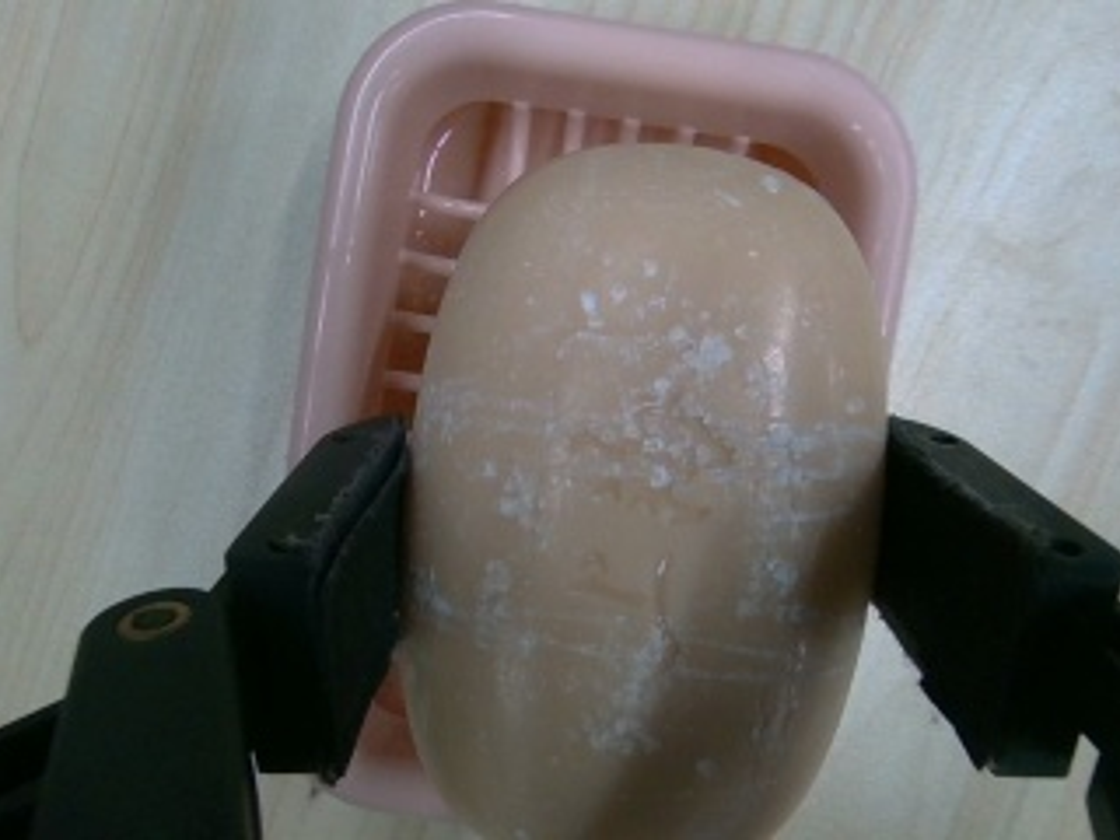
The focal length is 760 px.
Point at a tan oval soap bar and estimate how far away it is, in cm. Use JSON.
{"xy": [652, 428], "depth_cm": 7.6}
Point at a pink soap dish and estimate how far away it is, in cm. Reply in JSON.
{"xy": [491, 89], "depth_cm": 11.4}
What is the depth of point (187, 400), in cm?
14.4
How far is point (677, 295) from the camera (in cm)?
7.7
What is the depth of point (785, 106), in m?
0.11
